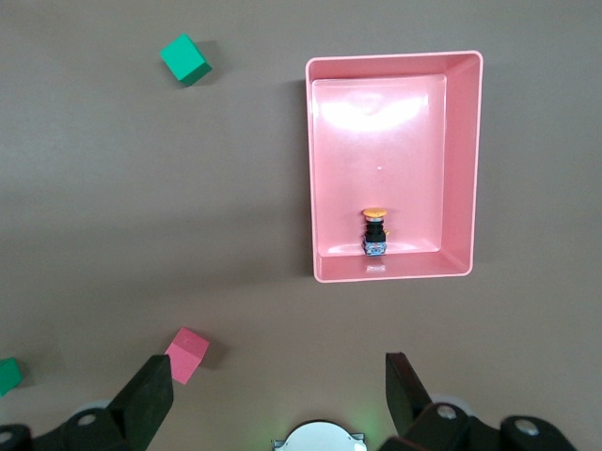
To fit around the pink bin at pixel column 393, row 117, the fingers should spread 254 millimeters.
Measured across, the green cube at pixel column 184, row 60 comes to 51 millimeters.
